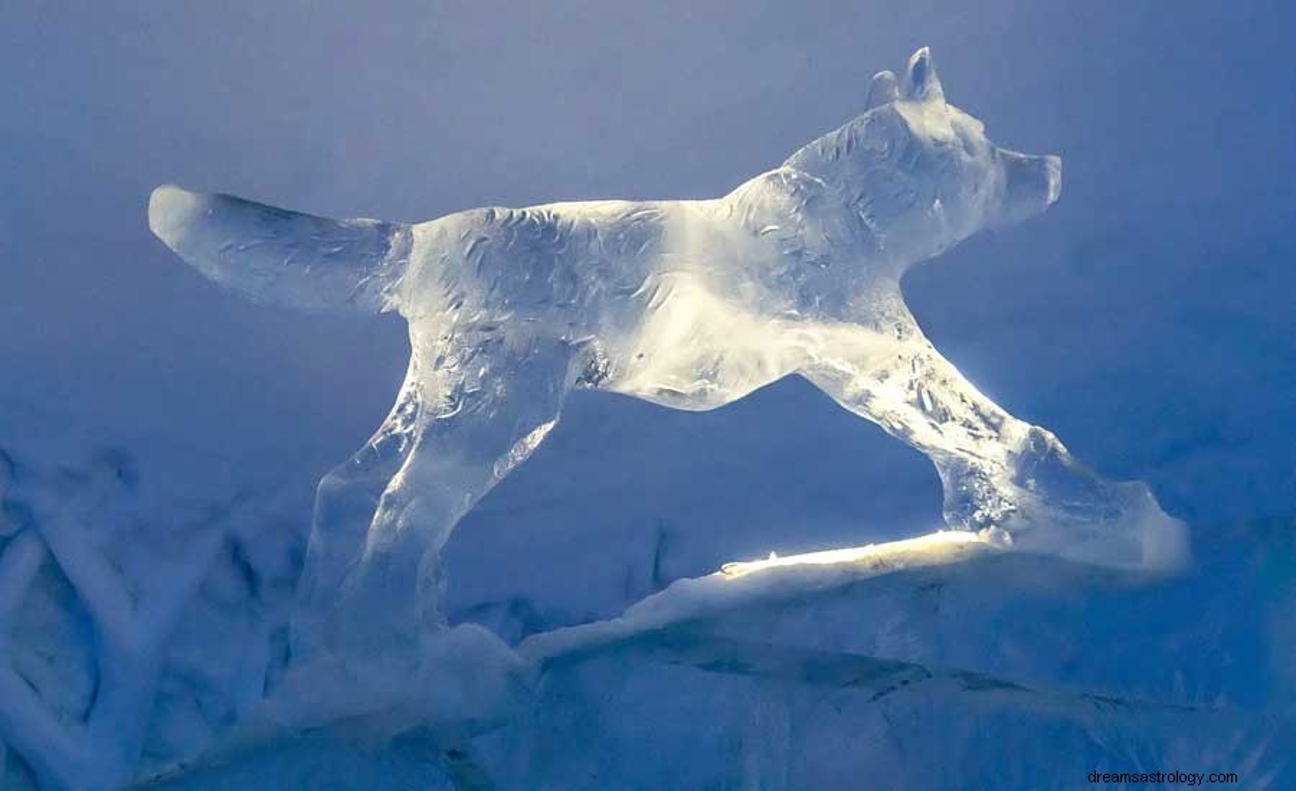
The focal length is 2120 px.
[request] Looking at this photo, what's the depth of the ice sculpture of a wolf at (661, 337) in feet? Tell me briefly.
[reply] Somewhere near 9.8 ft.
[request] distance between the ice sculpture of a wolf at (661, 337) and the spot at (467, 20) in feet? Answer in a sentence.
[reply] The distance is about 3.1 ft.
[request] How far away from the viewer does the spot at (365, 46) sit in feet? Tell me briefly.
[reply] Estimated at 11.9 ft.
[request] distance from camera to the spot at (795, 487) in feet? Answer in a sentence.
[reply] It's 11.8 ft away.
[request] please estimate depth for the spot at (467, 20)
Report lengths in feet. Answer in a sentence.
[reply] The camera is 12.0 ft from the spot at (467, 20).
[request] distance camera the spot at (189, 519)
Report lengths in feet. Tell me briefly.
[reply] About 11.1 ft.
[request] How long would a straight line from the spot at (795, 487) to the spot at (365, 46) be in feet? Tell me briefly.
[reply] 3.4 ft
